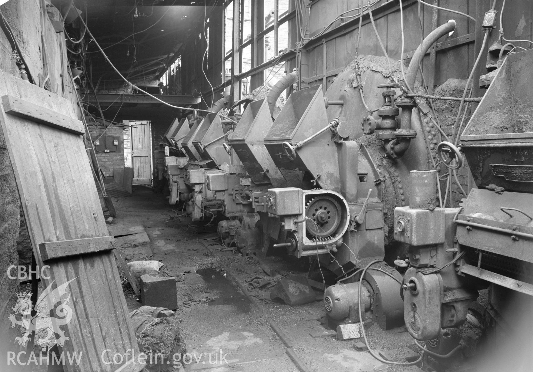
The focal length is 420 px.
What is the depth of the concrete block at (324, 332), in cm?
421.5
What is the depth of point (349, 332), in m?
4.016
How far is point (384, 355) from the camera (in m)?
3.647
